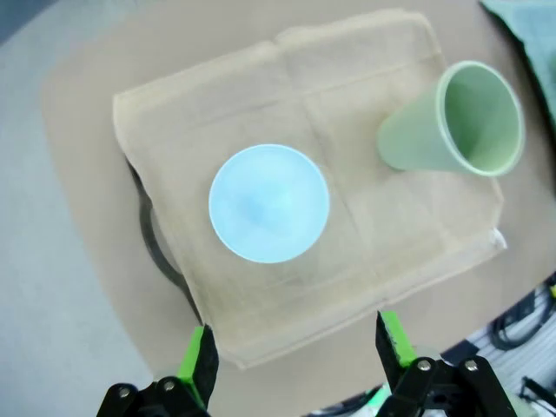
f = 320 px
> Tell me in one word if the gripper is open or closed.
Open
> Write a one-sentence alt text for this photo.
A light blue bowl and a pale green cup sit on a beige cloth in front of a black and green robot gripper.
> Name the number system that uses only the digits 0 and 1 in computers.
Binary
> How far is the blue bowl near (268, 203) to the spot at pixel (90, 337)? Report lengths in centimetres. No need to be exact. Leave out the unit.
28
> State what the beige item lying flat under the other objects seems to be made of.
Woven fabric
